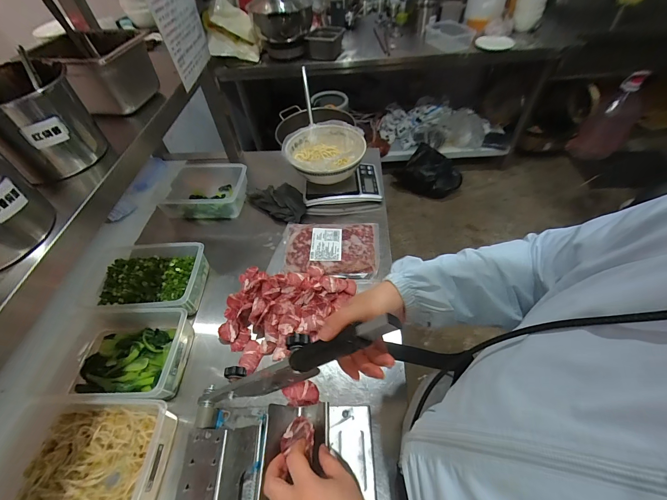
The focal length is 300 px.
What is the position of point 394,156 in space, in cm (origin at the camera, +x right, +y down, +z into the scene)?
(41.2, -63.6, 201.3)

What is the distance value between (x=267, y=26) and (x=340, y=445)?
1.662m

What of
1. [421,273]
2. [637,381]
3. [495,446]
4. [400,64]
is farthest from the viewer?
[400,64]

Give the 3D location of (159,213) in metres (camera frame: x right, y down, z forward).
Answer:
(-0.466, -0.097, 0.789)

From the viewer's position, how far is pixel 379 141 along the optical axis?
2138mm

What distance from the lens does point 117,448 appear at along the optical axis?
46.2 cm

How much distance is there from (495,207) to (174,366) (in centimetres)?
202.5

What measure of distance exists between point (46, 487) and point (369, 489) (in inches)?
18.30

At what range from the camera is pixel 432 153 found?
188.2 cm

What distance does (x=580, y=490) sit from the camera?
0.151 metres

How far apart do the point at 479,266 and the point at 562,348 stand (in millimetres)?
145

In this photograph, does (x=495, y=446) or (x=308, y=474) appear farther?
(x=308, y=474)

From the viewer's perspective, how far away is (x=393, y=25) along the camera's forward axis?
1.676m

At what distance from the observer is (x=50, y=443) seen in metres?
0.457

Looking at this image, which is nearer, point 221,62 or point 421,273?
point 421,273

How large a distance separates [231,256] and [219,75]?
117.5cm

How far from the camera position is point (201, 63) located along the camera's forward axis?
2.331 feet

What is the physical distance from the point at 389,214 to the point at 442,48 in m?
0.889

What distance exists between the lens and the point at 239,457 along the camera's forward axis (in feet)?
1.323

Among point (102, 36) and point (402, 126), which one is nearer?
point (102, 36)

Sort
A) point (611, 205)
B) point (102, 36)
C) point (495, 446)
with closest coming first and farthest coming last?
point (495, 446) < point (102, 36) < point (611, 205)

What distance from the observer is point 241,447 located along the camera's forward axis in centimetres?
41.0

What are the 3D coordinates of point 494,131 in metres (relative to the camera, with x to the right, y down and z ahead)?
(1.063, -0.783, 1.953)
